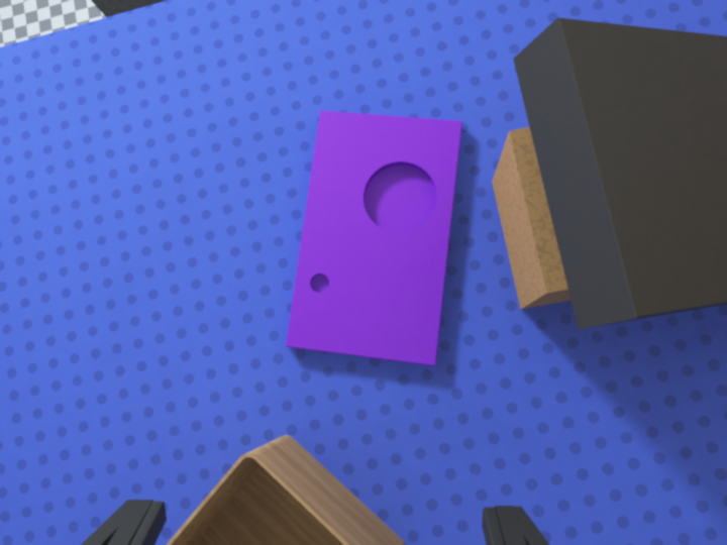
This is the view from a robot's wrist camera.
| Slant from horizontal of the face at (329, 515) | 90 degrees |
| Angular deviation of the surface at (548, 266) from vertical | 90 degrees |
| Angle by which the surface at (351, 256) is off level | 0 degrees |
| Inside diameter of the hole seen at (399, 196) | 42 mm |
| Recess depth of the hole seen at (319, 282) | 4 mm |
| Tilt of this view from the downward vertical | 11 degrees |
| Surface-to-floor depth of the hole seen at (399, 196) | 6 mm |
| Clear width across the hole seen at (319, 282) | 11 mm |
